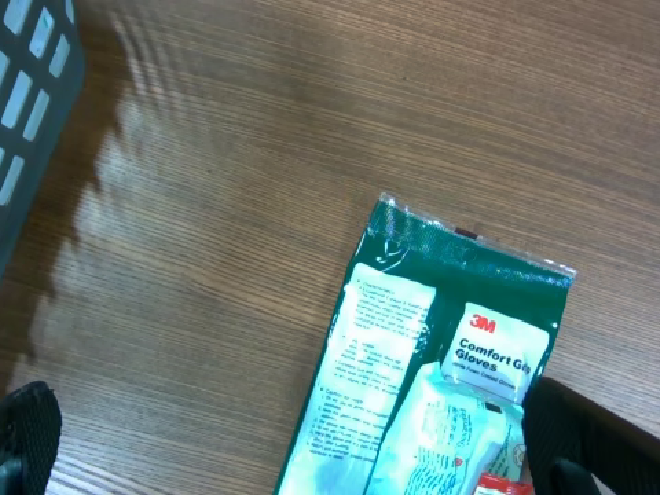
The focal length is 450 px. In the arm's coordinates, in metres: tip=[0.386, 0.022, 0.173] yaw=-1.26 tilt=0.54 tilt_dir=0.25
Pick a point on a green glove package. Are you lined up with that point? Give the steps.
Green glove package: at (451, 301)
Where the gripper would land: (280, 327)
Offset right in the image ≈ 0.104 m
Offset up in the image ≈ 0.017 m
Image right, in the arm's axes = (cos(yaw), sin(yaw)) = (cos(-1.26), sin(-1.26)) = (0.306, -0.952)
Image up, in the arm's axes = (-sin(yaw), cos(yaw)) = (0.952, 0.306)
Move = offset right · image right + offset up · image up = 0.104 · (0.306, -0.952) + 0.017 · (0.952, 0.306) = (0.048, -0.094) m
Goal = tip + move = (0.386, 0.022) + (0.048, -0.094) = (0.434, -0.072) m
Length of the move = √(0.048² + (-0.094)²) = 0.106 m
Lined up (within 0.02 m)? 0.106 ≥ 0.02, so no
